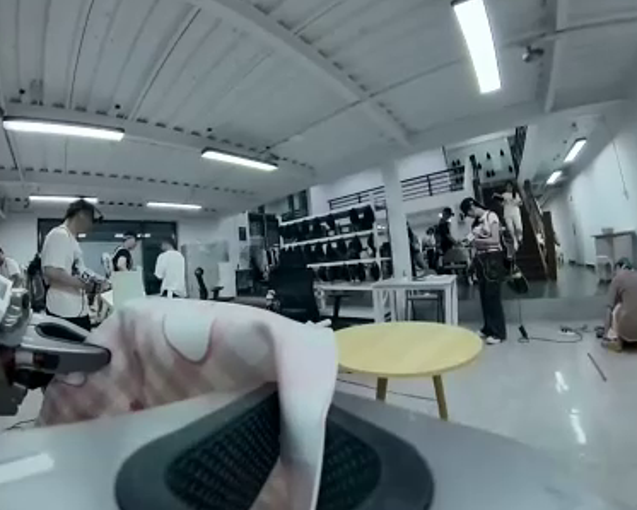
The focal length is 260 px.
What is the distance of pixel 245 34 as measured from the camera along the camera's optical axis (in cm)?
161.8

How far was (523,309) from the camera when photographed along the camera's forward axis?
2935mm

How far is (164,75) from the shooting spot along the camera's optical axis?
1822 millimetres

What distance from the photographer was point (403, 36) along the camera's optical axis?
1793 mm

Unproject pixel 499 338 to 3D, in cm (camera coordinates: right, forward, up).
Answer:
(190.0, 237.4, -84.6)

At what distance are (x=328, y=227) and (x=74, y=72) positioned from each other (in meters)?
3.70

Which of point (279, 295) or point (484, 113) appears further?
point (484, 113)

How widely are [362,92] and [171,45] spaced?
1.87 m

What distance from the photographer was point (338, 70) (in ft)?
6.99

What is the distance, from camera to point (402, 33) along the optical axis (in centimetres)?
175.4

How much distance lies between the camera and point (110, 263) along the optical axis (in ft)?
8.10

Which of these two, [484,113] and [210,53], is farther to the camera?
[484,113]

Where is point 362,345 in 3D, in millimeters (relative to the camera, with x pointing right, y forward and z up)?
(168, 921, -332)

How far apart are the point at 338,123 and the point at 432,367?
3226 millimetres

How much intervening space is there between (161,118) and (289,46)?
1.74m

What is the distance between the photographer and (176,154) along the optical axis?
322.7cm

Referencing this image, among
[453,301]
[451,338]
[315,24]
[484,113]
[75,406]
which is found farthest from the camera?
[484,113]

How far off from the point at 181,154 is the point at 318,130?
6.435 ft

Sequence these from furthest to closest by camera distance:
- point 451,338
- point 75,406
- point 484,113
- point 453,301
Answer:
point 484,113 → point 453,301 → point 451,338 → point 75,406

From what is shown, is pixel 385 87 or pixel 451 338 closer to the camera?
pixel 451 338

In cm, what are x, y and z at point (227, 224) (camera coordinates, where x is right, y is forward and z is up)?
(-197.4, 539.6, 68.7)

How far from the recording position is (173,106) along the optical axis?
2.27 m

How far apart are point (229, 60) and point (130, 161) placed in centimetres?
236.2
